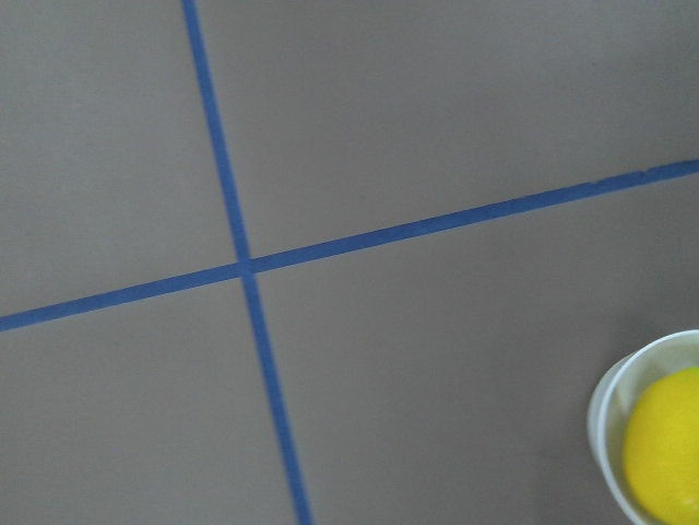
Seen from the camera, pixel (577, 22) lies at a depth of 34 centimetres.
The camera is separated from pixel (215, 434) by 32 centimetres.
The distance between the lens and pixel (121, 364) is 33 centimetres.
A straight line from pixel (47, 53) to pixel (577, 22) would be 37 centimetres long.
Measured point to point, pixel (293, 426) and pixel (530, 358) are 15 centimetres apart.
